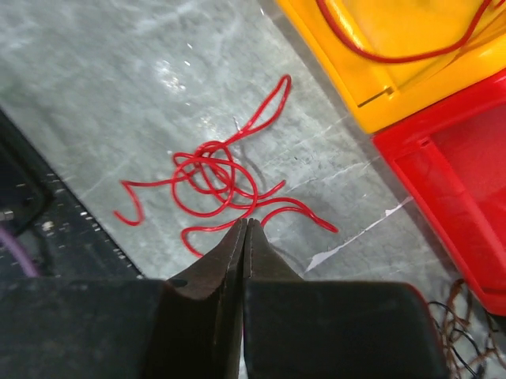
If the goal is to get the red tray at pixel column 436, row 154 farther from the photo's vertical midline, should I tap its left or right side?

left

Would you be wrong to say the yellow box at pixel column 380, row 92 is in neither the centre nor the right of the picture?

yes

